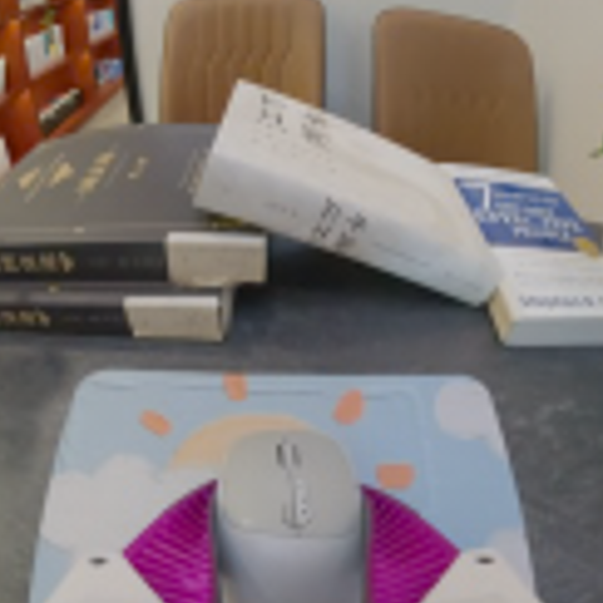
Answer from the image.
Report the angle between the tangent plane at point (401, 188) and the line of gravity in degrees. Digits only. 68
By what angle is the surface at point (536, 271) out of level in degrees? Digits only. 1
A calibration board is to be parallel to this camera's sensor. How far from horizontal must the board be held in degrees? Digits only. 45
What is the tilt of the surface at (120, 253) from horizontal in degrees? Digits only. 81
